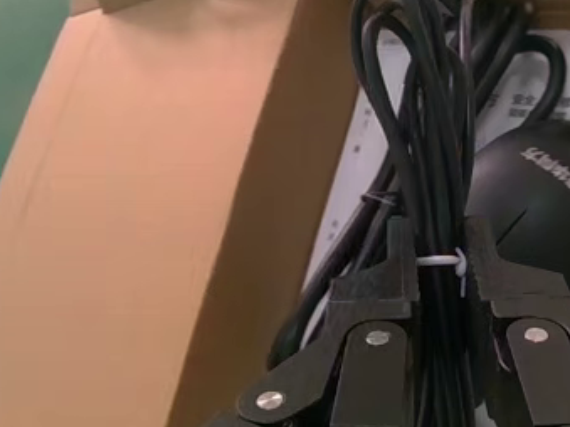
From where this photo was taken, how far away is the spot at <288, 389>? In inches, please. 4.4
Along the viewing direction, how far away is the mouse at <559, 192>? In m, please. 0.226
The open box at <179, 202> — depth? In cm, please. 29.2
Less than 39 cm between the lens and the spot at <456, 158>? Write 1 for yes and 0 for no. 1
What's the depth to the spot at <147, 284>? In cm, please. 28.5
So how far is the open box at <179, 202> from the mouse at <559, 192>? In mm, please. 144
